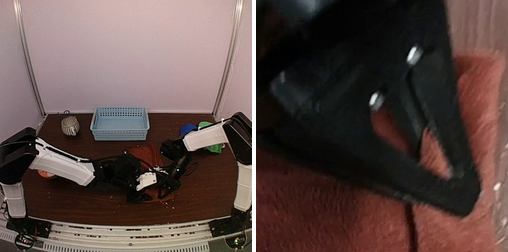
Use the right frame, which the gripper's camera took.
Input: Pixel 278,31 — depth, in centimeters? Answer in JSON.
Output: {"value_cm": 7.1}
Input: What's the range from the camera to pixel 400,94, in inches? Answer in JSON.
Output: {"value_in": 5.3}
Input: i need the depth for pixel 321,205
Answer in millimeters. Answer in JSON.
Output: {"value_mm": 161}
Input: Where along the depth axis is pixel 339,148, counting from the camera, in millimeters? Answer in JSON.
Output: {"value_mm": 93}
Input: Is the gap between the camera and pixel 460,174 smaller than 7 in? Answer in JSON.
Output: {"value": true}
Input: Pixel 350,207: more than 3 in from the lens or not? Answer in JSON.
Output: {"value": true}
